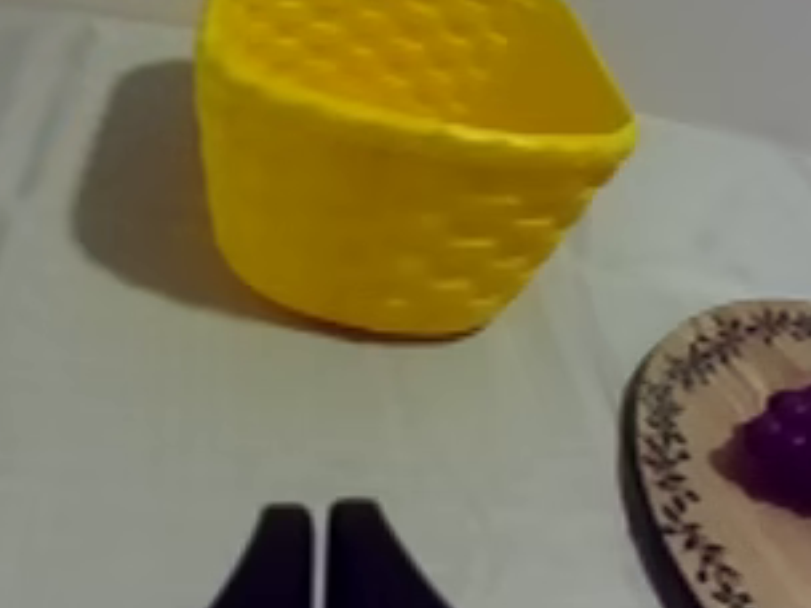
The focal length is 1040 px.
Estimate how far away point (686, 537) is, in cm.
38.3
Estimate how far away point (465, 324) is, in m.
0.46
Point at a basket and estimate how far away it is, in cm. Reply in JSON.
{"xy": [409, 126], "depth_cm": 37.4}
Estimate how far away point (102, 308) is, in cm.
43.7
